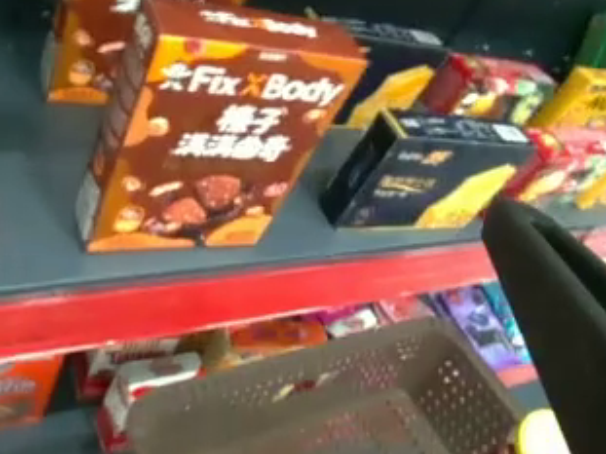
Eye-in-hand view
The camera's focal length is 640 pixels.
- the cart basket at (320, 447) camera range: 545 mm
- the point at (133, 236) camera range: 413 mm
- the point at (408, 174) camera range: 511 mm
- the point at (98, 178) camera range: 374 mm
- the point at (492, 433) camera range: 592 mm
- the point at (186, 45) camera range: 315 mm
